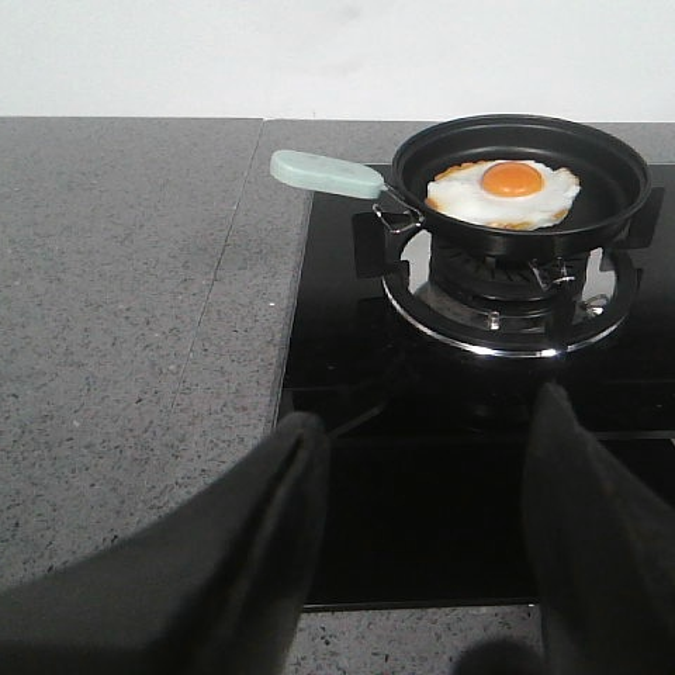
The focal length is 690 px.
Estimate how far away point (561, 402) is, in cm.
11.9
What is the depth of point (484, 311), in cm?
44.3
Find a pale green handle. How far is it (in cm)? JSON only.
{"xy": [300, 169], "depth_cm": 37.1}
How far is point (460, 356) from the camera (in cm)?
42.8
